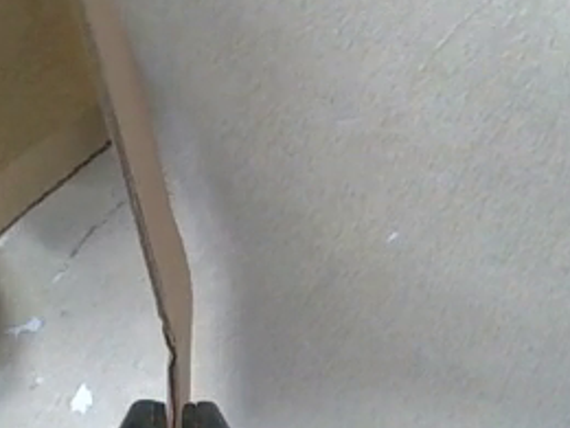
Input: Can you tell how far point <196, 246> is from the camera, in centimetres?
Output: 21.7 cm.
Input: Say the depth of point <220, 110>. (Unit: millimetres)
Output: 214 mm.
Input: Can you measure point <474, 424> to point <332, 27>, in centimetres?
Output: 9.7 cm.
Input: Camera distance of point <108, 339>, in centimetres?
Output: 21.9 cm.
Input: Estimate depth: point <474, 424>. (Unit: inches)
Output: 8.9 in.
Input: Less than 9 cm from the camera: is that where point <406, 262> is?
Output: No.
